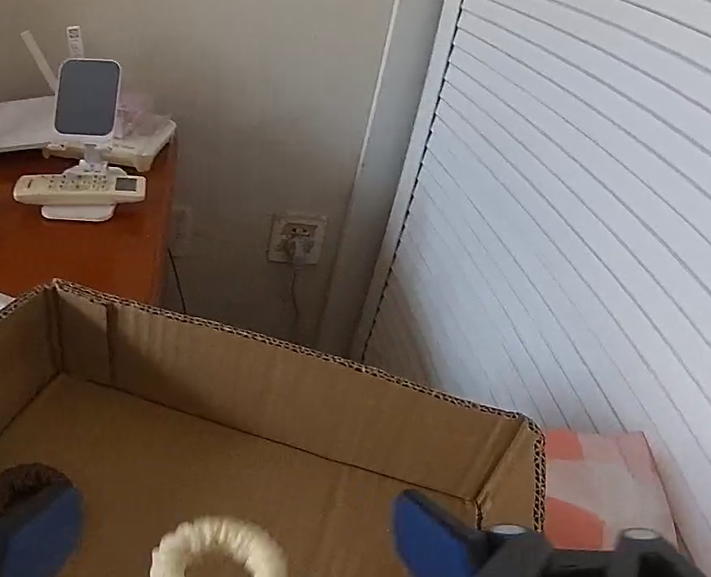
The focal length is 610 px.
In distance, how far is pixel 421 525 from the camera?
134 mm

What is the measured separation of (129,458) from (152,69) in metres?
0.627

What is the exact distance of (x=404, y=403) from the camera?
27.2cm

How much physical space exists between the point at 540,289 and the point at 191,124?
20.57 inches

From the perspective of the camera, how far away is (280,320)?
102.9 cm

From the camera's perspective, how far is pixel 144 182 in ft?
1.908

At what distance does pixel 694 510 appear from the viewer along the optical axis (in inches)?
12.91

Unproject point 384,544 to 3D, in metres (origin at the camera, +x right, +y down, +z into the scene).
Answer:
(0.016, 0.116, 0.261)

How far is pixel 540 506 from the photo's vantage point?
0.225 meters

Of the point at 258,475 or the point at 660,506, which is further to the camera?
the point at 660,506

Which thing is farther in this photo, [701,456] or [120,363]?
[701,456]

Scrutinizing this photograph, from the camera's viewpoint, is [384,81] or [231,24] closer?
[231,24]

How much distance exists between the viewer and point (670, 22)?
371mm

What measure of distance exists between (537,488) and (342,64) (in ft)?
2.262

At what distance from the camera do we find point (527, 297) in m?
0.560

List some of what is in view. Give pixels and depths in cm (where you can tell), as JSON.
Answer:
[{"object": "open cardboard box", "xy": [283, 358], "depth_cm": 27.1}, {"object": "cream knitted ring", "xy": [219, 574]}]

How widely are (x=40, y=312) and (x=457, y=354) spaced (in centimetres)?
50.8

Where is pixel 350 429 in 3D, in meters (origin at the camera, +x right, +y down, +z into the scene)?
(-0.002, 0.067, 0.284)
